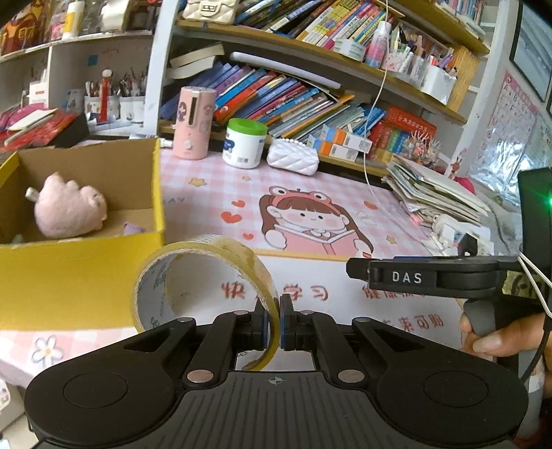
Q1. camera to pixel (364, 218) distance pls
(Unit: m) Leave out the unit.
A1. 0.530

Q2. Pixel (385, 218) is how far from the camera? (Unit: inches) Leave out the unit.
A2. 22.3

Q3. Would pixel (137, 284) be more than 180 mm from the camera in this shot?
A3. nope

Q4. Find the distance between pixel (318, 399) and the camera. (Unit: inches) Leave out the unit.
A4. 2.0

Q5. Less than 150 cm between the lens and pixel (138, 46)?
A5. yep

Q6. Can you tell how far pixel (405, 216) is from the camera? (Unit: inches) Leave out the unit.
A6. 24.1

